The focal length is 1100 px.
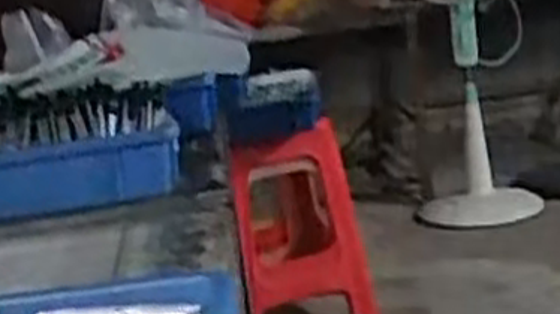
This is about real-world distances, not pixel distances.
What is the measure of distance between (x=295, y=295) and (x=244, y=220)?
0.944ft

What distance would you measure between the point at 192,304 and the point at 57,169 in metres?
0.618

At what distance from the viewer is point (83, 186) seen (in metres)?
1.182

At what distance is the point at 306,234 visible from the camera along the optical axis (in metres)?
2.700

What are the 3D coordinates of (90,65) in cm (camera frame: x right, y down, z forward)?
(-26.4, -12.8, 152.8)

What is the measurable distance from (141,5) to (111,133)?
2.022 ft

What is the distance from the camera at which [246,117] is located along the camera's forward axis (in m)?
2.394

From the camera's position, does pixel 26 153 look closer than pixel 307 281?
Yes

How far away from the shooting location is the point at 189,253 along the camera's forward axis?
3.265ft

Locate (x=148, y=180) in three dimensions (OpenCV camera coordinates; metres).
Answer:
(-0.143, 0.025, 1.196)

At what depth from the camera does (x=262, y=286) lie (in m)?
2.719

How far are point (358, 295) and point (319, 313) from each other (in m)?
0.109

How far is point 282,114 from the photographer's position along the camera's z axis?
2472 millimetres

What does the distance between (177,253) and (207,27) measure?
2.829ft

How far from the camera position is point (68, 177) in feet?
3.880

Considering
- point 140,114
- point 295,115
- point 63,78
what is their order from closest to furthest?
point 140,114
point 63,78
point 295,115

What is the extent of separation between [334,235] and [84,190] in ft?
5.253

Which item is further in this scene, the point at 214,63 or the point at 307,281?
the point at 307,281

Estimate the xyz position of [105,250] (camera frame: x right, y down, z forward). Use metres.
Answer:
(-0.174, 0.093, 1.092)

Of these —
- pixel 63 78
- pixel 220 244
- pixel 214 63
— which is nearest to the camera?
pixel 220 244

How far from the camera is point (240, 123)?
7.837 feet

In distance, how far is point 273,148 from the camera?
100.25 inches

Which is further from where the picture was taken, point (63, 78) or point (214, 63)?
point (214, 63)
